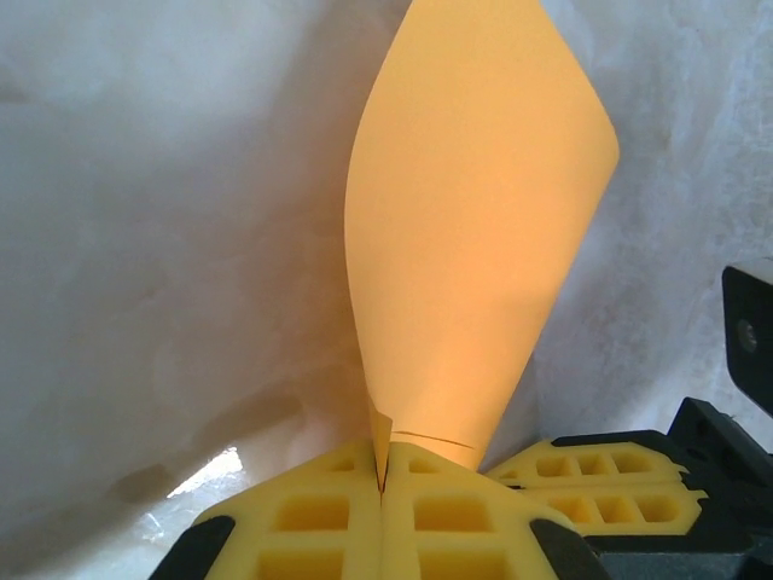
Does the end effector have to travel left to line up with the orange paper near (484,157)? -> no
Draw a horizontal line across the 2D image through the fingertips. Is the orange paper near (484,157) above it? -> Yes.
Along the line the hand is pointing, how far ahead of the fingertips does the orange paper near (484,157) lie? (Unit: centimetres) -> That'd be 6.4 centimetres.
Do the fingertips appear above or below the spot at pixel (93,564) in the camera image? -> The fingertips appear above the spot at pixel (93,564) in the camera image.
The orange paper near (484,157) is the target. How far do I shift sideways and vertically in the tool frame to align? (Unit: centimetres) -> Go 2.8 centimetres to the right and 4.8 centimetres up.
